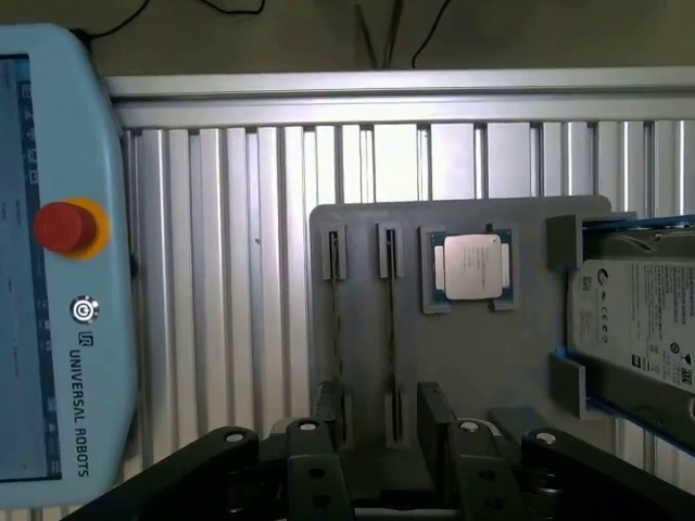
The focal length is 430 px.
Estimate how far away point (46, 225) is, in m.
0.238
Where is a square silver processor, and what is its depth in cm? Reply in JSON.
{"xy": [474, 270], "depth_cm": 27.9}
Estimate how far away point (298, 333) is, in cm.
30.4
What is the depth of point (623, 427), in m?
0.306
